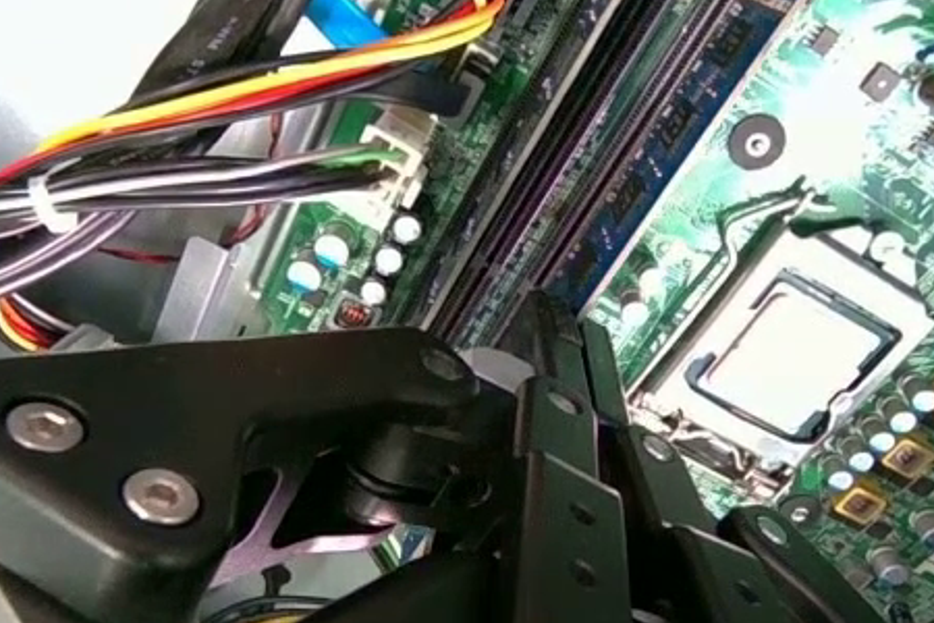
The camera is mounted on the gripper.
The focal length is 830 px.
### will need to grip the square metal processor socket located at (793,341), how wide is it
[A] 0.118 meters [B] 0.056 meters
B

